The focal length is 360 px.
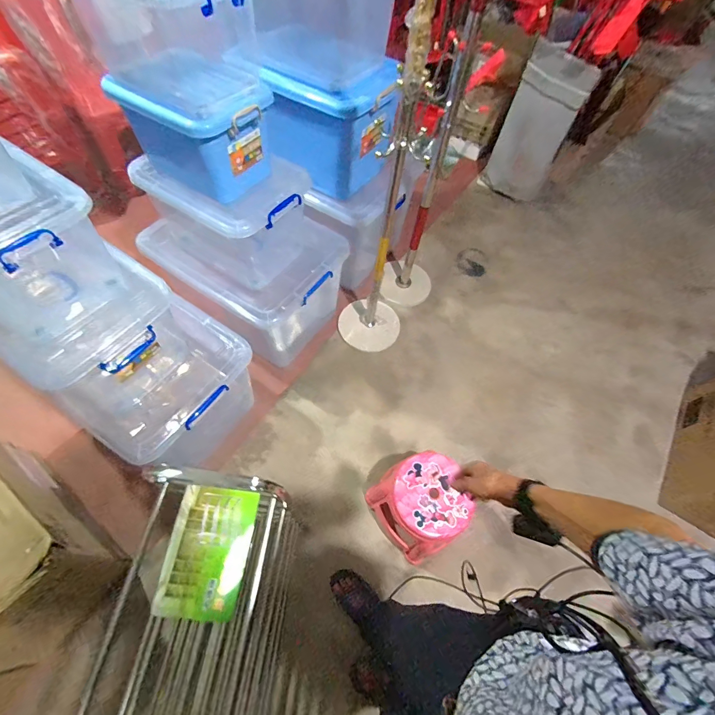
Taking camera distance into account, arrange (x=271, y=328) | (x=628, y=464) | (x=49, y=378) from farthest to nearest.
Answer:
(x=628, y=464) > (x=271, y=328) > (x=49, y=378)

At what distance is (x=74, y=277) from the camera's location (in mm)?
861

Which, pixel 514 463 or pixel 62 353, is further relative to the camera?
pixel 514 463

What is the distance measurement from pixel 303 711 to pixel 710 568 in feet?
4.095

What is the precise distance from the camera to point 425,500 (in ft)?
3.620

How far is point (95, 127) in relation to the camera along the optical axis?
5.847ft

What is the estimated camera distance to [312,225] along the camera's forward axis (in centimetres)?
134.9

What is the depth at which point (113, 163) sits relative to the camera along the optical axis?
1.891 m

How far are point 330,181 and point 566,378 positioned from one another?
1425 mm

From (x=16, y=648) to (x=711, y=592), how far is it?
1.357m

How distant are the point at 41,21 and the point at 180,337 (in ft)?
5.251

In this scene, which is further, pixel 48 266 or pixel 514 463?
pixel 514 463

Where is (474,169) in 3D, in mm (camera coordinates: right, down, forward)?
(802, -1291, 2446)

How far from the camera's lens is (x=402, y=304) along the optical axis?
1.831m

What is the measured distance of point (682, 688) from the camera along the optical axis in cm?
20.8

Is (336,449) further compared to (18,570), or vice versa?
(336,449)

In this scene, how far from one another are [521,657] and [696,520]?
1.454 meters

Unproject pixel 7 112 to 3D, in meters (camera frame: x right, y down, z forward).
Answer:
(-1.382, -0.966, 1.407)

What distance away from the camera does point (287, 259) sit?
1.378 meters

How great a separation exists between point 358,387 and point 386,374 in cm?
15.7

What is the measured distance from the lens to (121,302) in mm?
912

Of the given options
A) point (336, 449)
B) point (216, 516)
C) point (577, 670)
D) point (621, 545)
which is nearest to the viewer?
point (577, 670)

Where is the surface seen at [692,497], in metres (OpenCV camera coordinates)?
(1.200, 0.501, 1.275)
